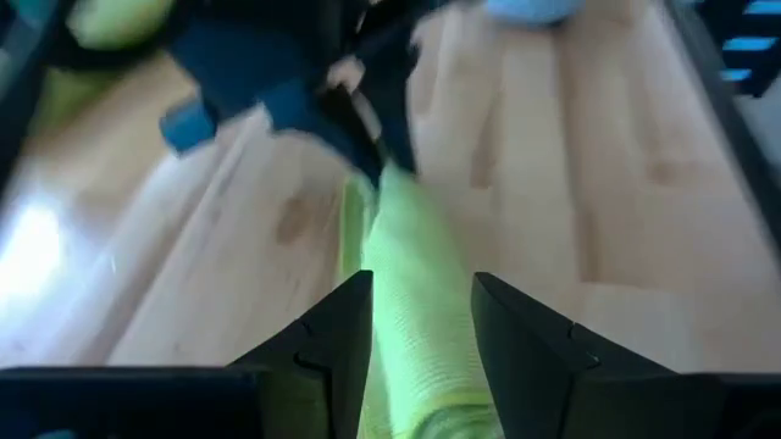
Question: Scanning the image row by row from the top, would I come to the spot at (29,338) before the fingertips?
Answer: No.

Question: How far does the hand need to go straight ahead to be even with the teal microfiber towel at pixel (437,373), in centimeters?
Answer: Around 2 cm forward.

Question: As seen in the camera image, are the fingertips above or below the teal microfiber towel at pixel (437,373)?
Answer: In the camera image, the fingertips are above the teal microfiber towel at pixel (437,373).

